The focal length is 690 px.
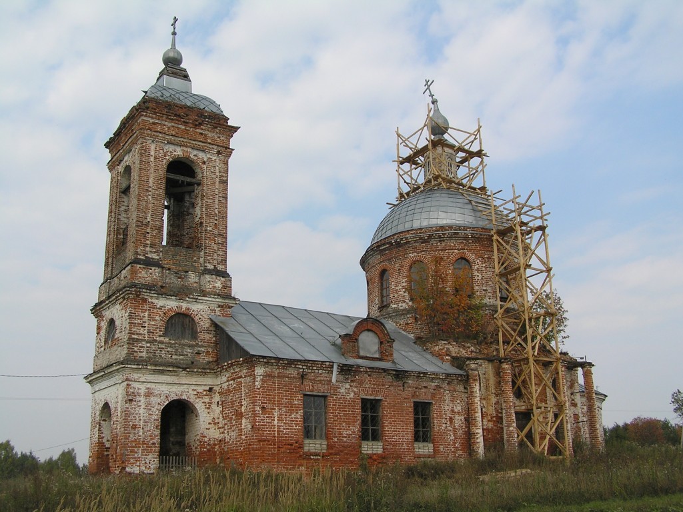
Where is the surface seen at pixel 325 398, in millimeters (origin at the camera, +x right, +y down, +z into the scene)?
(-376, 3282, 15922)

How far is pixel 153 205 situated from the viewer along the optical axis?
16.9 m

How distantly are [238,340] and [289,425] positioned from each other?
228 centimetres

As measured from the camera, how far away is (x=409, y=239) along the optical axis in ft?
74.0

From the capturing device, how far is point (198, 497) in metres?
10.3

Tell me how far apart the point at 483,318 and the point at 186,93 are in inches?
422

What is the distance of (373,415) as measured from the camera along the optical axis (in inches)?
656

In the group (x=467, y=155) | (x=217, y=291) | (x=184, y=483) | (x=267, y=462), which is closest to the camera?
(x=184, y=483)

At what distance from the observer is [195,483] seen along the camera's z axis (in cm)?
1098

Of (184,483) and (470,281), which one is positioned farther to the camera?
(470,281)

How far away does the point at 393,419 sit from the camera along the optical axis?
16812mm

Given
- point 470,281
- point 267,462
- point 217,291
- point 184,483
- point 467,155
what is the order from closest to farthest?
point 184,483 → point 267,462 → point 217,291 → point 470,281 → point 467,155

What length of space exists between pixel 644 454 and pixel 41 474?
13334 millimetres

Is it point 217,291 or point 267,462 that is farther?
point 217,291

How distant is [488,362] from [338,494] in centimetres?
940

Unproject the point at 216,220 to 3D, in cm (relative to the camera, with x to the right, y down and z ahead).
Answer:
(-319, -91, 1763)

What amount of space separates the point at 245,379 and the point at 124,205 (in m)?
6.27

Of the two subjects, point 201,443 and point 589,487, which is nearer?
point 589,487

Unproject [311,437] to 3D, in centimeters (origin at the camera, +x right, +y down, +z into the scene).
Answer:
(-68, 405, 1546)

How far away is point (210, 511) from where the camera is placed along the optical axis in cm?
928

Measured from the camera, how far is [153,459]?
15.1 metres

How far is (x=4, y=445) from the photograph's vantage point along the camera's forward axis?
40031mm

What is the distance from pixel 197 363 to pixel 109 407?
2.40 meters
